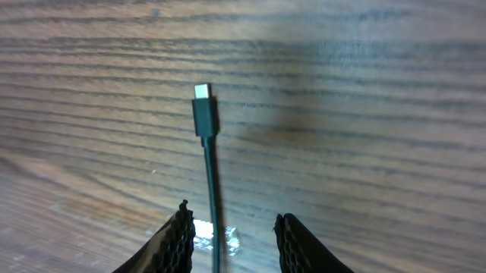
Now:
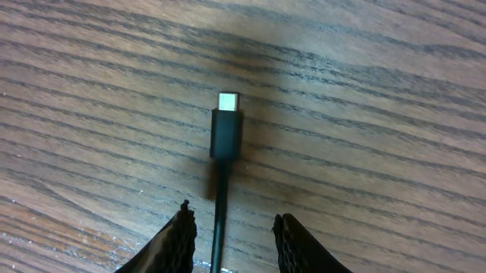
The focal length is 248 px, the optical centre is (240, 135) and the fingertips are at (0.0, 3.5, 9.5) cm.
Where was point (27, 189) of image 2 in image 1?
[78, 178]
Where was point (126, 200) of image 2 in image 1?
[145, 179]
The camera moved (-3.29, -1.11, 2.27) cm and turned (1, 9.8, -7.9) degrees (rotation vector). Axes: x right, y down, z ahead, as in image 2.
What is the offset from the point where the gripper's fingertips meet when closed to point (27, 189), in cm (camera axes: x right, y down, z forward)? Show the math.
Same point in image 1: (78, 178)
Lens distortion: small
With the camera's turn undone = (78, 178) rotated by (-1, -9.8, 7.9) degrees = (3, 160)
Disparity in y = 160 - 189 = -29 px
Pixels from centre = 160 - 135 = 25 px
Depth = (focal length * move down - pixels from centre * move ahead) / disparity = (248 * (-1.11) - 25 * 2.27) / (-29) = (-275.28 - 56.75) / (-29) = -332.03 / (-29) = 11.4 cm
Right of the camera: about -10.0 cm
Down from the camera: about 2.5 cm
From the fingertips = (right, down, depth) - fingertips = (-10.0, 2.5, 11.4) - (0.0, 3.5, 9.5) = (-10.0, -1.0, 1.9) cm
If I closed now, would that point be between the fingertips? no
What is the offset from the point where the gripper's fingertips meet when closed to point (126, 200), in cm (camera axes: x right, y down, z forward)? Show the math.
Same point in image 1: (145, 179)
Lens distortion: small
With the camera's turn undone = (145, 179) rotated by (-1, -9.8, 7.9) degrees = (86, 170)
Disparity in x = 86 - 126 = -40 px
Pixels from centre = 86 - 240 = -154 px
Depth = (focal length * move right - pixels from centre * move ahead) / disparity = (248 * (-3.29) - (-154) * 2.27) / (-40) = (-815.92 - (-349.58)) / (-40) = -466.34 / (-40) = 11.7 cm
Right of the camera = (x - centre x) * depth / focal length = (126 - 240) * 11.7 / 248 = -5.4 cm
Down from the camera = (y - centre y) * depth / focal length = (200 - 135) * 11.7 / 248 = 3.1 cm
From the fingertips = (right, down, depth) - fingertips = (-5.4, 3.1, 11.7) - (0.0, 3.5, 9.5) = (-5.4, -0.4, 2.2) cm
If I closed now, would that point be between the fingertips? no
